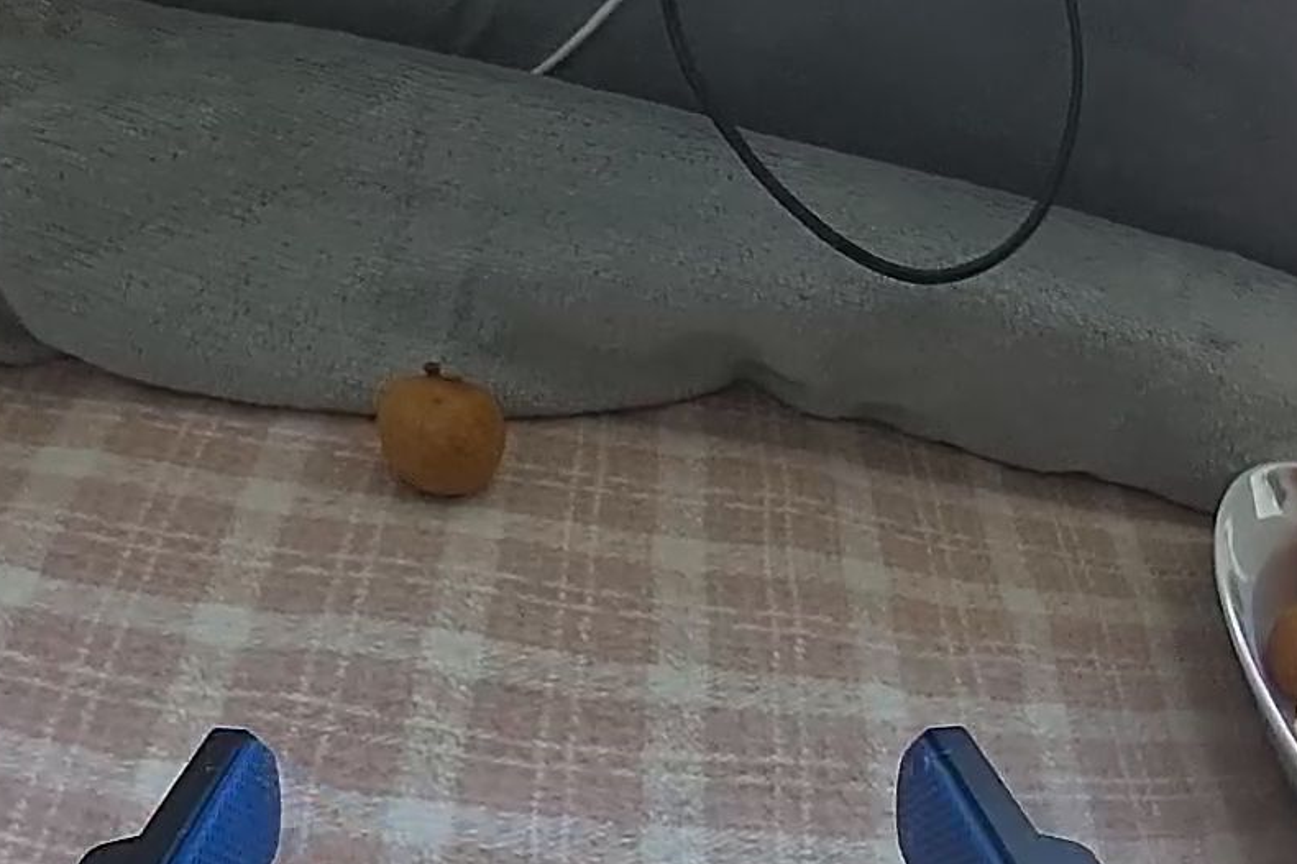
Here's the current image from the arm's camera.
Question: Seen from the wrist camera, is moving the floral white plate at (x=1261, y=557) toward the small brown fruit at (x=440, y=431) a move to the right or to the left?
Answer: Left

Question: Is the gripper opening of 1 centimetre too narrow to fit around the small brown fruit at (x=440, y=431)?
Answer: Yes

